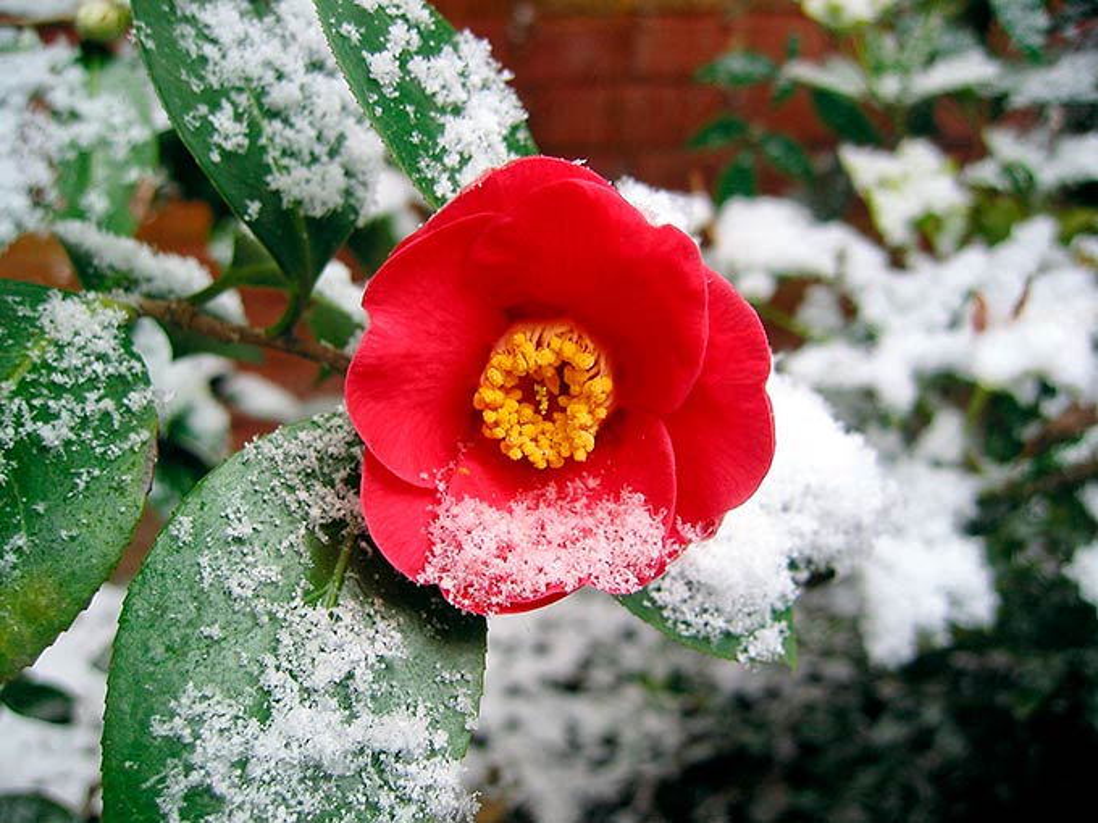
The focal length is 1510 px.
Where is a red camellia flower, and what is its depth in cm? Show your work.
Pixel: (553, 392)
Edges: (498, 612), (607, 183)
Size in pixels = √((607 − 498)² + (612 − 183)²) = 443 px
Physical size ≈ 6.6 cm
Depth = focal length × physical size ÷ size in pixels = 1510 × 6.6 ÷ 443 = 22.5 cm
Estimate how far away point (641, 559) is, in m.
0.219
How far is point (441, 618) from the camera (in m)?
0.233
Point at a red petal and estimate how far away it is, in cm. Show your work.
Pixel: (423, 354)
Edges: (401, 476), (456, 221)
Size in pixels = √((456 − 401)² + (476 − 221)²) = 261 px
Physical size ≈ 3.9 cm
Depth = focal length × physical size ÷ size in pixels = 1510 × 3.9 ÷ 261 = 22.6 cm
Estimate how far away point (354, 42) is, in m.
0.226
